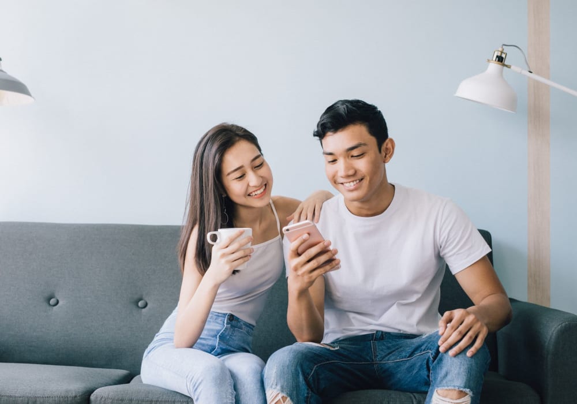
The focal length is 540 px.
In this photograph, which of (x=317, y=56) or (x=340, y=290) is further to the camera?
(x=317, y=56)

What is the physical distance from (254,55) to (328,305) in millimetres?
1171

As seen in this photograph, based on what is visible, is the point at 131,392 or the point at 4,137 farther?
the point at 4,137

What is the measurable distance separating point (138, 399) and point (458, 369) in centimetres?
87

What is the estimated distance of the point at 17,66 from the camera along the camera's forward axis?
2457 mm

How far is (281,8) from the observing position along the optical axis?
7.70 ft

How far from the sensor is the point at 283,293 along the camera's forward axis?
2084 mm

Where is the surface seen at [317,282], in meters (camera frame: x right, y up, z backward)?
(0.09, -0.25, -1.68)

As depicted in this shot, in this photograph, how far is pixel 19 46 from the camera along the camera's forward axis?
8.07ft

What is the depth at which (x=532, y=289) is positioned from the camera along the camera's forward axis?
2.29m

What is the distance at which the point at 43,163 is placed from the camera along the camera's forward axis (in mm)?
2455

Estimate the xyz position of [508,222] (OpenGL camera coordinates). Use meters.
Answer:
(0.93, -0.09, -2.29)

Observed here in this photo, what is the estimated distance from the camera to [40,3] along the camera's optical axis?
96.4 inches

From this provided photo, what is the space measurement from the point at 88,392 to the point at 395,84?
5.41 ft

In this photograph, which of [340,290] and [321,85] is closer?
[340,290]

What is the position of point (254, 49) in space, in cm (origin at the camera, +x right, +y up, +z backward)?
(-15, 66, -236)

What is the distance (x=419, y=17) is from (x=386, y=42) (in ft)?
0.57

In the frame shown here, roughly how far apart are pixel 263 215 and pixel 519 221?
3.77ft

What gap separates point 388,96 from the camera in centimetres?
231

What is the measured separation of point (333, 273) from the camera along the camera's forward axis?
170cm

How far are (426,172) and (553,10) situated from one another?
2.78ft
